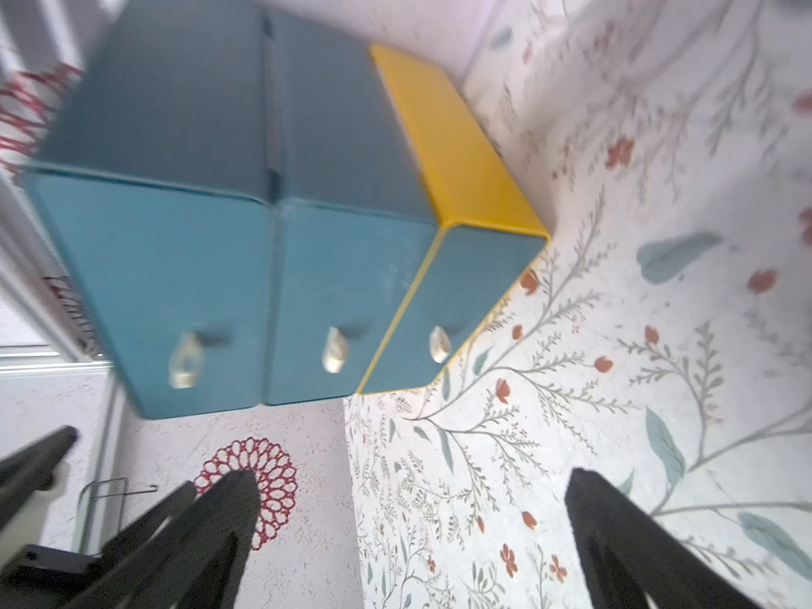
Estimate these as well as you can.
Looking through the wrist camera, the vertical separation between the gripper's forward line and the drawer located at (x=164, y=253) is 0.046 m up.
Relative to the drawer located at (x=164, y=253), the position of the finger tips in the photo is lower.
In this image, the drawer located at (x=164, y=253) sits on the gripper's left.
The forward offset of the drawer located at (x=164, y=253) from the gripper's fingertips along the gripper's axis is 0.054 m.
